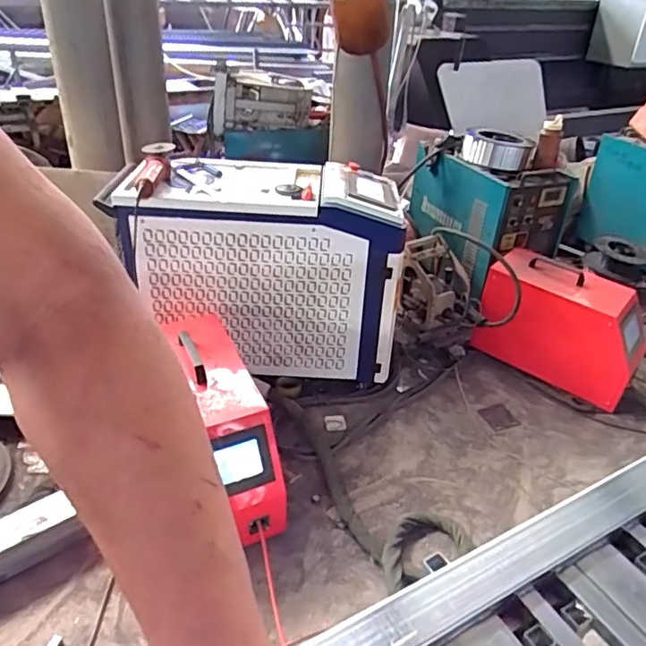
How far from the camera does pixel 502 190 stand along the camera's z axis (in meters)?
2.18

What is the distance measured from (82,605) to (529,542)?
118.2 cm

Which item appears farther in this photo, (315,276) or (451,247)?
(451,247)

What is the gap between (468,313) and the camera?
2112 millimetres

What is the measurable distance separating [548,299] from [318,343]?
0.82 m

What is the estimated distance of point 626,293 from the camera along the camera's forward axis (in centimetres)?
198.0

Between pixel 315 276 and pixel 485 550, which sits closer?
pixel 485 550

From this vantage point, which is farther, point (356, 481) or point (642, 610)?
point (356, 481)

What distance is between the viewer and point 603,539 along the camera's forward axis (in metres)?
0.59

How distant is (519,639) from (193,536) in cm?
37.3

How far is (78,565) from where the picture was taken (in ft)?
4.79

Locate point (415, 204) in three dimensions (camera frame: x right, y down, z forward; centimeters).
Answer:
(43.0, -55.1, 266.3)

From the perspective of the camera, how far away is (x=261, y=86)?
2.51 m

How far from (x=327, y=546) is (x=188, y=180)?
1.12 metres

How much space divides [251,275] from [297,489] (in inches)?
25.78

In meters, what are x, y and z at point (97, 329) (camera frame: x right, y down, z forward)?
(-0.112, 0.003, 0.286)

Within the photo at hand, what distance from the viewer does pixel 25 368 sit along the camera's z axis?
293mm

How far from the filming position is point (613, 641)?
0.51 meters

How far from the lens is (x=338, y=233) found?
1670 millimetres

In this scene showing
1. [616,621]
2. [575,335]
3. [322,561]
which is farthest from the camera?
[575,335]

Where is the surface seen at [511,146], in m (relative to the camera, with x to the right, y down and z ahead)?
(0.746, -0.700, 2.269)

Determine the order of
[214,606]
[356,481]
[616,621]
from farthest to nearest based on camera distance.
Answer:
[356,481] > [616,621] > [214,606]

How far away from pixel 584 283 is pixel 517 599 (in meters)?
1.72
